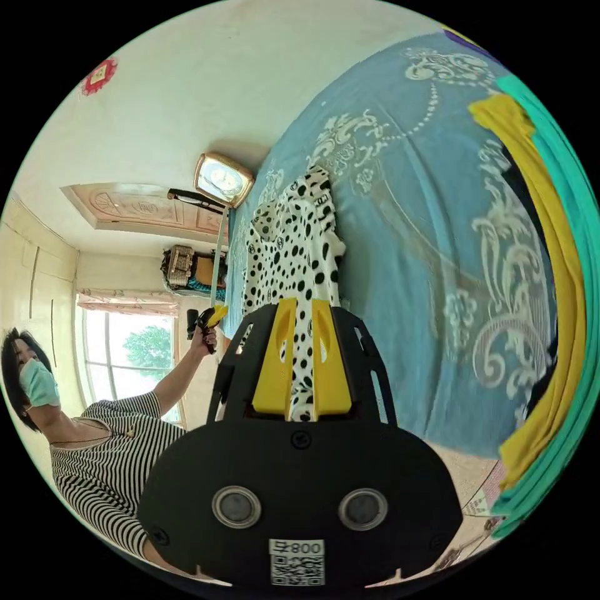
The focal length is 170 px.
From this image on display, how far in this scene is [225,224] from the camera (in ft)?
3.937

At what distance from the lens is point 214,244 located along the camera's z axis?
2.324m

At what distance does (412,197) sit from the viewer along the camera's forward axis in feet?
0.654

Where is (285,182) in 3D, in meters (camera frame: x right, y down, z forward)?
(-0.058, -0.459, 0.561)

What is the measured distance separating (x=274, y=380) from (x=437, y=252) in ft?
0.766

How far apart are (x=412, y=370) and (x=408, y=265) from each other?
141 mm

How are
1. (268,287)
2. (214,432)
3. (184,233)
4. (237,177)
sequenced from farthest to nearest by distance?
(184,233), (237,177), (268,287), (214,432)

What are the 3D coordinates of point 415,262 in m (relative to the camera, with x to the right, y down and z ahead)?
(0.153, -0.057, 0.202)

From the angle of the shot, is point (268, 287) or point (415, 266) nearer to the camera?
point (415, 266)

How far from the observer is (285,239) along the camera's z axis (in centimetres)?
49.1

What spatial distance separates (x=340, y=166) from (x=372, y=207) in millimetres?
175

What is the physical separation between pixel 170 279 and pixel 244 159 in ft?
7.331

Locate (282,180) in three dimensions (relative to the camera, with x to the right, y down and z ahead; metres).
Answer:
(-0.076, -0.497, 0.590)

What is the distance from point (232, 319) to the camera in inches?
37.04

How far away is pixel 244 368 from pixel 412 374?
213mm

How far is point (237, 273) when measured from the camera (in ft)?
3.146

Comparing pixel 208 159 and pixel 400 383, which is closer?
pixel 400 383

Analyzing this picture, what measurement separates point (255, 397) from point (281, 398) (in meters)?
0.011

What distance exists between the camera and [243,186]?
3.188ft

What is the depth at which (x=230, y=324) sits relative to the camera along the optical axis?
98.3 centimetres

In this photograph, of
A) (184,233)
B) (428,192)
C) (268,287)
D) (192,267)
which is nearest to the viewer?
(428,192)

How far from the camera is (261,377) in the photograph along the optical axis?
0.069 meters

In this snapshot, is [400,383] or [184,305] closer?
[400,383]
